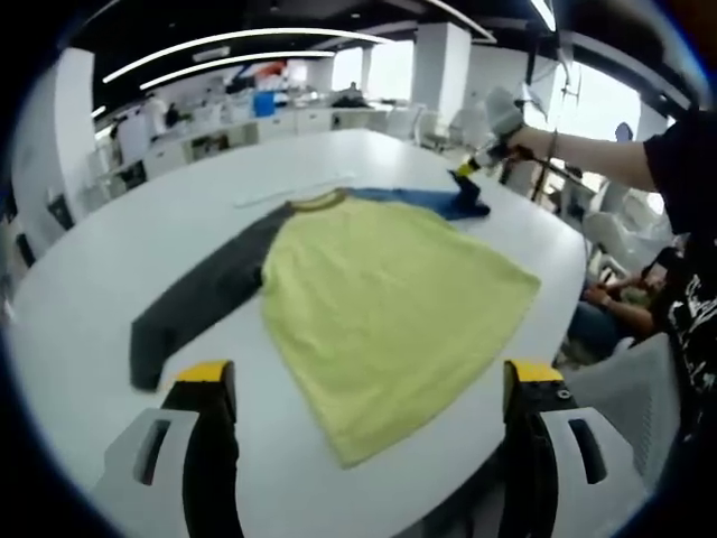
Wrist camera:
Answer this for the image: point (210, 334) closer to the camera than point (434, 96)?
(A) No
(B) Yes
B
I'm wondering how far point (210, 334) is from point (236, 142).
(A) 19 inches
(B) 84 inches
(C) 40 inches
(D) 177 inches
D
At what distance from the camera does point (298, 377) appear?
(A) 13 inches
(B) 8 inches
B
